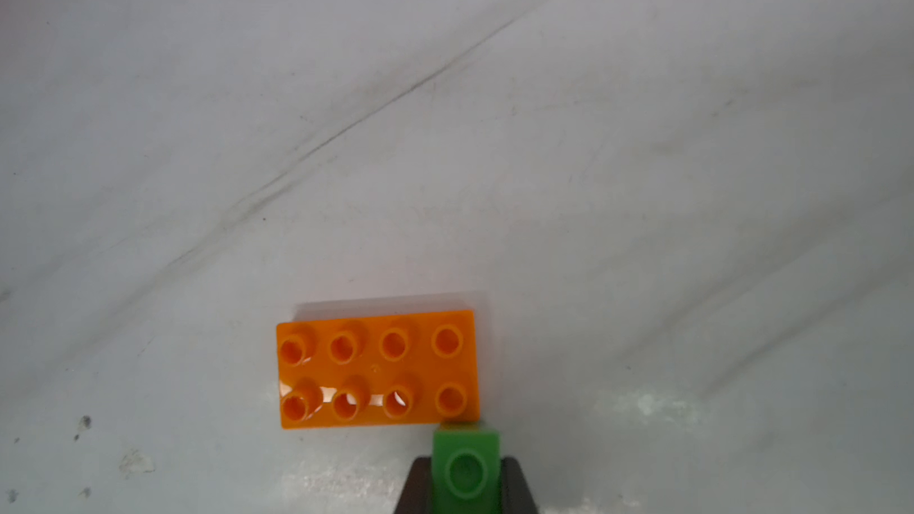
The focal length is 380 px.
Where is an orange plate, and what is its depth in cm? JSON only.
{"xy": [370, 369], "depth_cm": 11.4}
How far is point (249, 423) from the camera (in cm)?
13.0
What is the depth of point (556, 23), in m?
0.12
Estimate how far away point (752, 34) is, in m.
0.12
